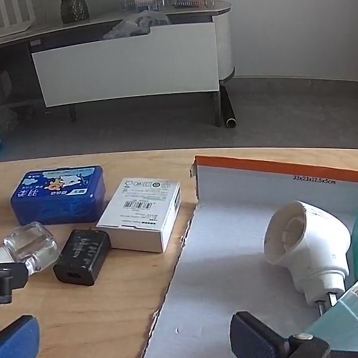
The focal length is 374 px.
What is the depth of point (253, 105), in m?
1.377
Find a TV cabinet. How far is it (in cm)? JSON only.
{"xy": [127, 66], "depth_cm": 107.6}
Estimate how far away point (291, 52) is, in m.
1.330
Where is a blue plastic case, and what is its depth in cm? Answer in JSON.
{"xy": [58, 194], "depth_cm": 34.3}
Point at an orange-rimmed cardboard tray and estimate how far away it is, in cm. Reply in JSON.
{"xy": [281, 173], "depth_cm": 30.1}
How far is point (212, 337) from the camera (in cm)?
23.5
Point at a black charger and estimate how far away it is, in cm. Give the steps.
Position in the image: (82, 256)
Edge pixels: (70, 283), (95, 229)
Apparent size = √((95 - 70)² + (283 - 229)²) = 60 px
Physical size ≈ 4.9 cm
Depth = focal length · physical size / apparent size = 374 · 4.9 / 60 = 30.5 cm
